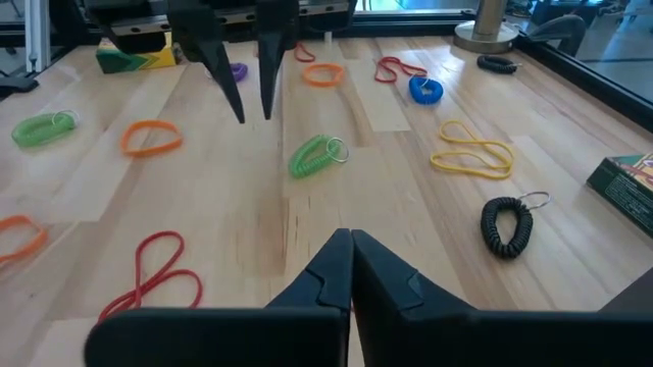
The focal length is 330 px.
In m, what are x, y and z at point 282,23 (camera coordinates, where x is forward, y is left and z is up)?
(0.229, 0.030, 0.113)

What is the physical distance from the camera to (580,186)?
0.917ft

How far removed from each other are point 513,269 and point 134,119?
384mm

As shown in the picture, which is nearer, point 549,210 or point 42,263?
point 42,263

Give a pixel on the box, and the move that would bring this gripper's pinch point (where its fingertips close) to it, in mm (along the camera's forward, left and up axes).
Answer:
(632, 189), offset (136, -220, 17)

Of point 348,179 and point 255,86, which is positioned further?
point 255,86

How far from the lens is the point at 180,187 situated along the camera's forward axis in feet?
0.904

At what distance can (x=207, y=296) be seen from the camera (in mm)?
200

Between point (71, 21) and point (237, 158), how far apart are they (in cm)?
45.5

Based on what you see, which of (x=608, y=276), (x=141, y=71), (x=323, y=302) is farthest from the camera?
(x=141, y=71)

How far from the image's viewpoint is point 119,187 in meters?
0.275

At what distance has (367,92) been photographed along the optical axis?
1.353ft

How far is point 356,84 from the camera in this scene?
430 millimetres

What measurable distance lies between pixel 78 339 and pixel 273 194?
0.499 feet

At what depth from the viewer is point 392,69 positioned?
0.465 meters

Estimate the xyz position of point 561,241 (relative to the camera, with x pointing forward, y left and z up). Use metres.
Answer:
(0.234, -0.170, -0.039)

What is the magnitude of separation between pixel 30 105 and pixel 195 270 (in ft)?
1.124

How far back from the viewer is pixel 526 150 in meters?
0.320
